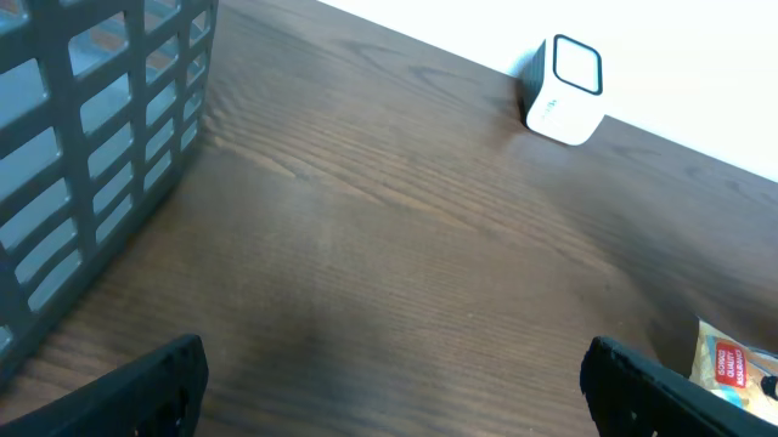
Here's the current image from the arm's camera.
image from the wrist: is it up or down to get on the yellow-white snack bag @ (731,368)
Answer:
Move down in the image.
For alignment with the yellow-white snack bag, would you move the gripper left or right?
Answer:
For the yellow-white snack bag, it's right.
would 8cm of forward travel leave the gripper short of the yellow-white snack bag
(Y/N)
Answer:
Y
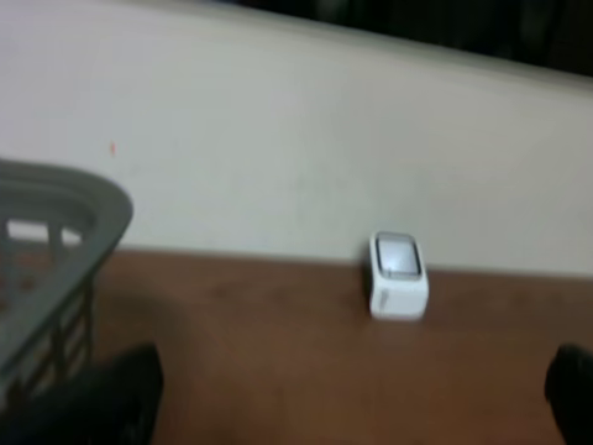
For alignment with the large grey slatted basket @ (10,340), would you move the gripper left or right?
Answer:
For the large grey slatted basket, it's left.
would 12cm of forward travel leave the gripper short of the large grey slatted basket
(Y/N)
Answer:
N
